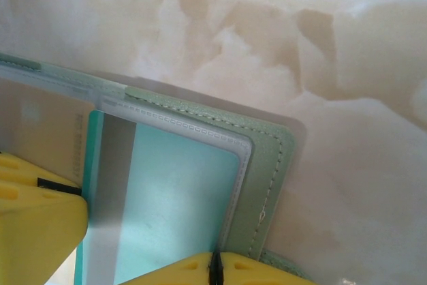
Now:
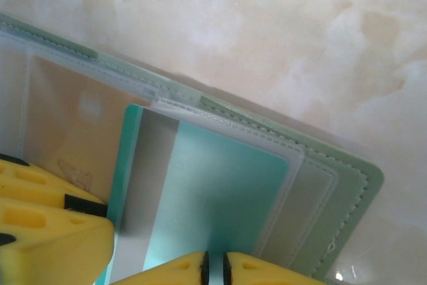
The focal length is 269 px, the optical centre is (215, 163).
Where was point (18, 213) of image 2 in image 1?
out of view
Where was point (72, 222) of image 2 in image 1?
moved
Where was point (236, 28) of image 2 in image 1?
[94, 25]
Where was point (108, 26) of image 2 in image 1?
[5, 39]
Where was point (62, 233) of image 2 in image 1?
moved
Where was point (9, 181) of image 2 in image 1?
out of view
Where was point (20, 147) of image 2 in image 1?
out of view
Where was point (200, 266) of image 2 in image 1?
on the gripper
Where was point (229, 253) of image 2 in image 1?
on the gripper
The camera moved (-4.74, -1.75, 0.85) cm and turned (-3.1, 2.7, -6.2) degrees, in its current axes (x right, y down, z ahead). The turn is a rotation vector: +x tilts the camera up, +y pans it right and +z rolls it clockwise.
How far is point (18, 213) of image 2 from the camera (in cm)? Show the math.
In image 1: out of view, so can't triangulate
Depth ~ 7.2 cm
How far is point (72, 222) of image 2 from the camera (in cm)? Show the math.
In image 1: it moved, so can't triangulate
Depth ~ 7.9 cm
